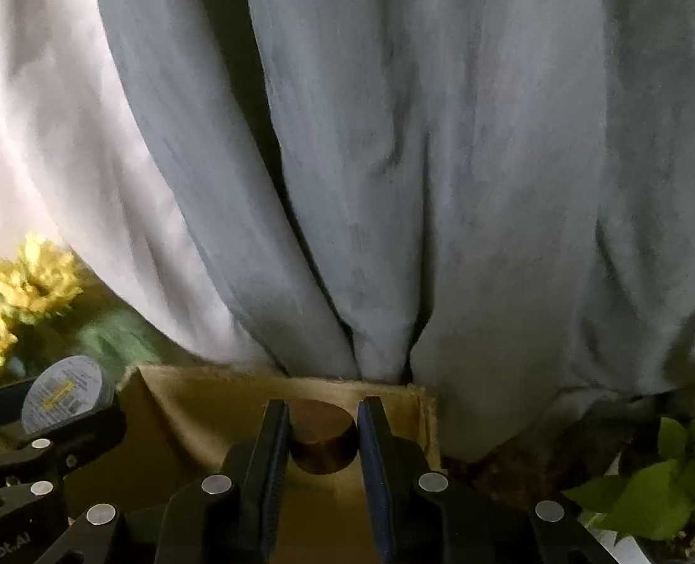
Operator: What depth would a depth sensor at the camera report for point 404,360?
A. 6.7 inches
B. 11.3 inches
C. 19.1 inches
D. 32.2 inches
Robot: B
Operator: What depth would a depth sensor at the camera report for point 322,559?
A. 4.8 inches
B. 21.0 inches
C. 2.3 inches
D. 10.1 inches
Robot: D
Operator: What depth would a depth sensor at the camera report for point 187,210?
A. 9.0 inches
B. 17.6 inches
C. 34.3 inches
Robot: A
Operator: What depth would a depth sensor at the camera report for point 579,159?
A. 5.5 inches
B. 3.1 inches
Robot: A
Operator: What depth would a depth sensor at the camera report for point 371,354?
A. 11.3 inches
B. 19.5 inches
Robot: A
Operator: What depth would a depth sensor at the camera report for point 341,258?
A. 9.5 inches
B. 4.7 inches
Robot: A
